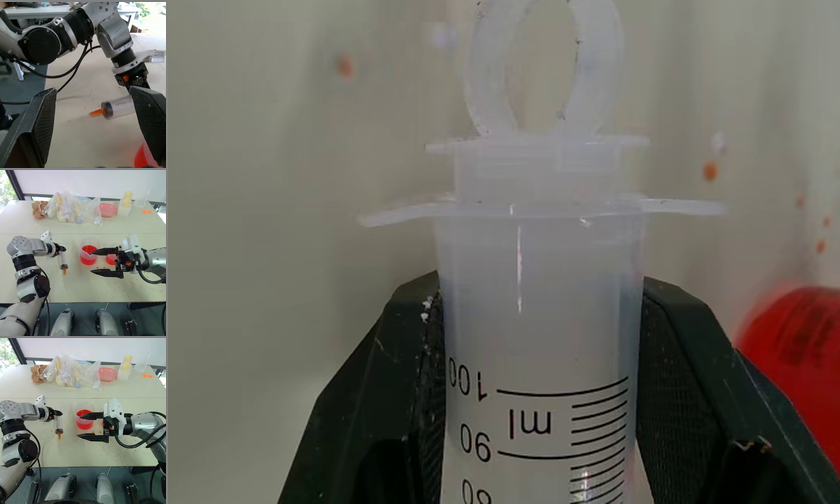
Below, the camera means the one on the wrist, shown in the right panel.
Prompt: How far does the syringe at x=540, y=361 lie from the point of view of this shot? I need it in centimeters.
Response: 8.1 cm

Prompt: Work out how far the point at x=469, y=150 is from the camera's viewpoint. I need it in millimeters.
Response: 83 mm

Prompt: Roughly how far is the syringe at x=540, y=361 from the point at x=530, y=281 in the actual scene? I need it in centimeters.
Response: 1.3 cm

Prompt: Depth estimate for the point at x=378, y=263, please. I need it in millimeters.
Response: 84 mm

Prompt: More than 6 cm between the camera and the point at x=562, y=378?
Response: yep

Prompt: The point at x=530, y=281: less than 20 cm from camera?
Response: yep

